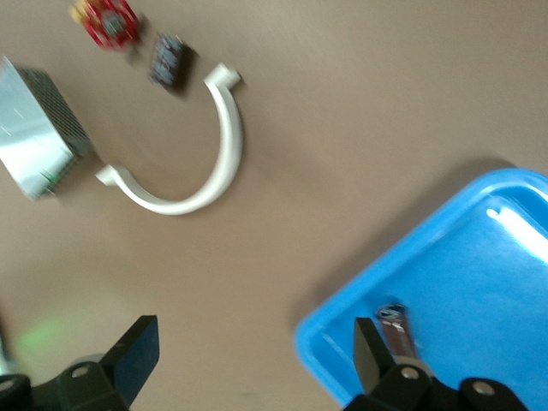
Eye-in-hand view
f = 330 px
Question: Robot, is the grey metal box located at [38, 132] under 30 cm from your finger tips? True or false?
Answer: false

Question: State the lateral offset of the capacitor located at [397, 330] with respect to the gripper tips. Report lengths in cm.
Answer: right by 11.6

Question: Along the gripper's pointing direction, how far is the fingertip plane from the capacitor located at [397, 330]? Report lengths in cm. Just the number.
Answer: 12.0

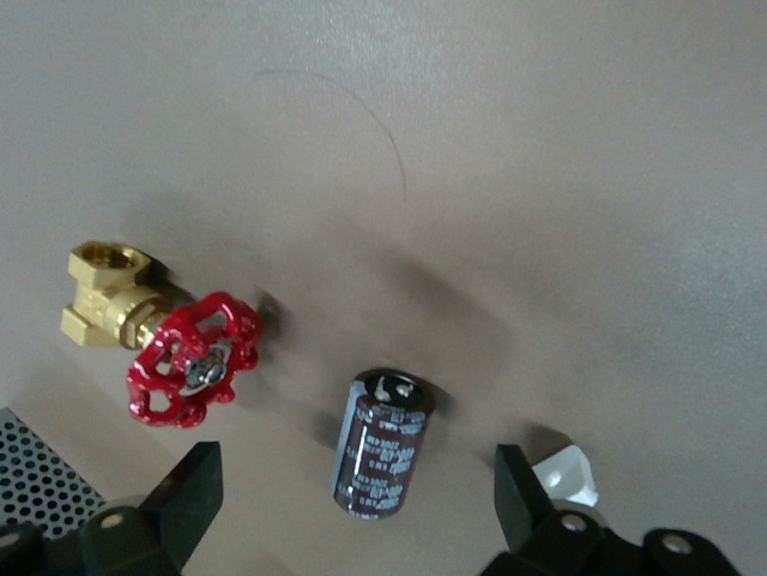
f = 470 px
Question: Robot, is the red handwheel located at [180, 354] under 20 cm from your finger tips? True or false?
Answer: true

